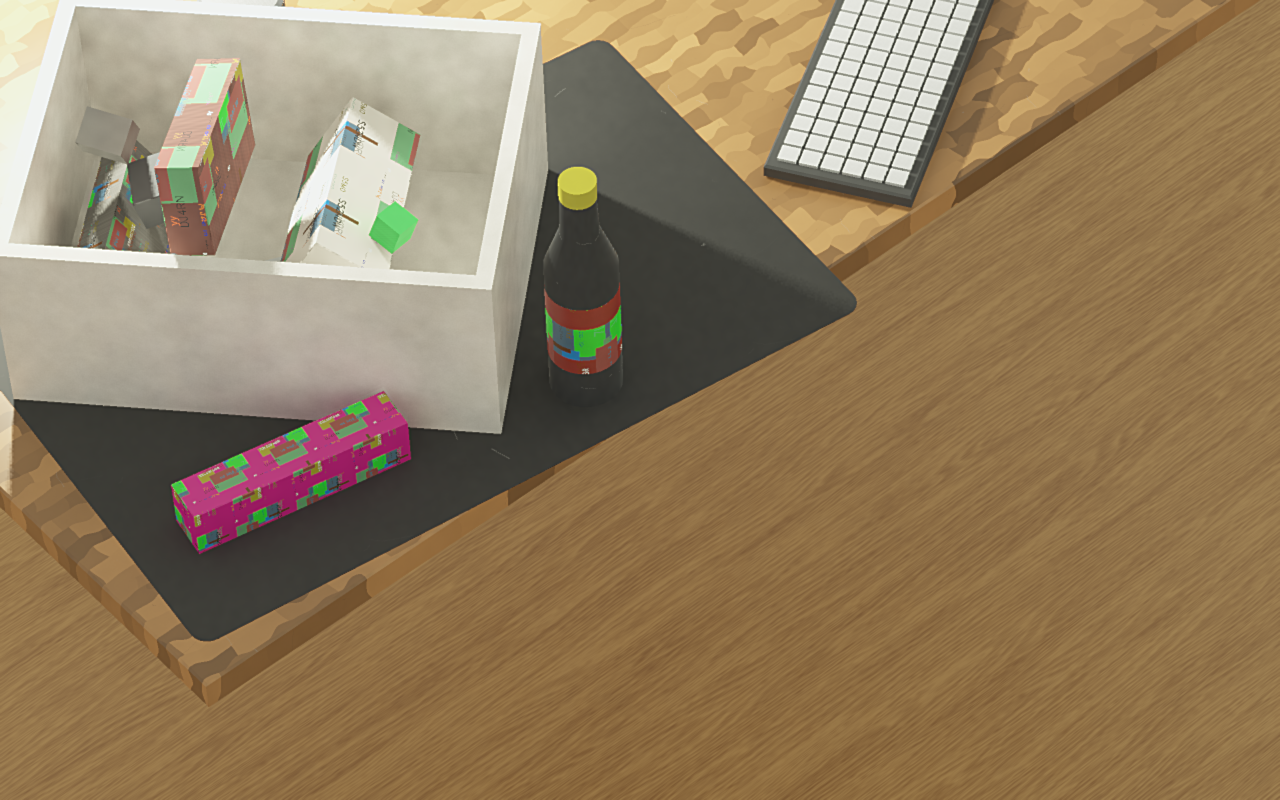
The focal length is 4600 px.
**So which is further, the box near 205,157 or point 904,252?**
That's point 904,252.

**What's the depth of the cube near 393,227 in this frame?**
I'd estimate 12.0 feet.

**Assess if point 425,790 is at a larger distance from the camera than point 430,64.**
Yes.

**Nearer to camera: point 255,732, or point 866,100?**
Point 866,100 sits closer.

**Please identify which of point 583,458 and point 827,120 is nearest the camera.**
Point 827,120 is in front.

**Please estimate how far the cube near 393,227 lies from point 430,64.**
They're about 0.6 feet apart.

